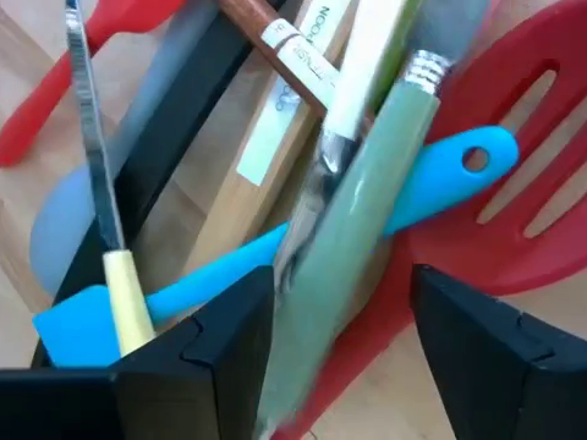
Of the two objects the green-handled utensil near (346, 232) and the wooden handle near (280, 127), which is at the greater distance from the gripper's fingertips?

wooden handle

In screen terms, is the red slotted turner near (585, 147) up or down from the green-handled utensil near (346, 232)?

up

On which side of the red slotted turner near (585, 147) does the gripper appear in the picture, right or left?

left

